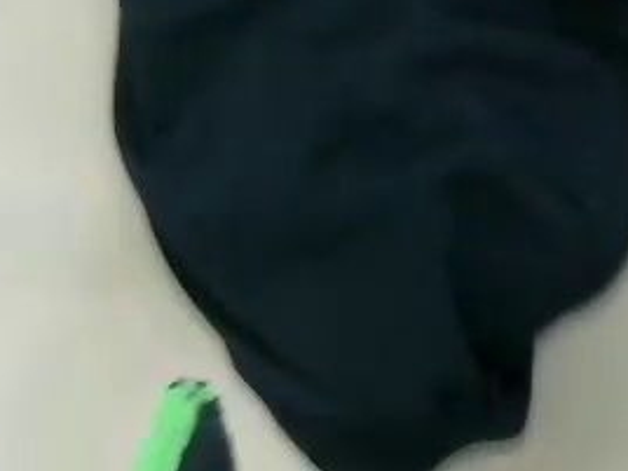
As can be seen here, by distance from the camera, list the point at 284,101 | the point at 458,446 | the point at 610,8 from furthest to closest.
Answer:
the point at 458,446 > the point at 284,101 > the point at 610,8

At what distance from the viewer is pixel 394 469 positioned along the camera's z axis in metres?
0.34

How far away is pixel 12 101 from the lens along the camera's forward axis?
1.162ft

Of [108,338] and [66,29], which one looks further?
[108,338]

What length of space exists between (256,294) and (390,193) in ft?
0.21

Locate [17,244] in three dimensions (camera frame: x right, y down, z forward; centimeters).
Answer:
(-13.5, 0.5, 37.3)

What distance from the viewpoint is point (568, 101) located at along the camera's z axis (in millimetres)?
250

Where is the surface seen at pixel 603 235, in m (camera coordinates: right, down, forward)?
(0.089, 0.000, 0.253)

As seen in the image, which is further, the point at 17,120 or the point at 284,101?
the point at 17,120

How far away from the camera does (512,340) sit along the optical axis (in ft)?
0.90

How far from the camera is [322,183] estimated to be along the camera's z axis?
0.27 m

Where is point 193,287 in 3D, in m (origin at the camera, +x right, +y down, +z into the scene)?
(-0.046, 0.019, 0.319)

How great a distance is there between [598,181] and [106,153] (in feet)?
0.66

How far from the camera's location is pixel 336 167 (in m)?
0.27

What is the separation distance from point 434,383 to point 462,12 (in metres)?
0.12

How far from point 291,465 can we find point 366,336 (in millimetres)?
119

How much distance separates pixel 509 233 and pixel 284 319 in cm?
8.5

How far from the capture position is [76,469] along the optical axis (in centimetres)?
40.2

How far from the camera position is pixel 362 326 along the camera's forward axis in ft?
0.90

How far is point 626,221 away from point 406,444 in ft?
0.41

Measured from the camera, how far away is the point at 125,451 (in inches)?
15.35

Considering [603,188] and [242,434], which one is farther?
[242,434]

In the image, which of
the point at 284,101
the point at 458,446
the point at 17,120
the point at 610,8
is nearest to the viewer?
the point at 610,8
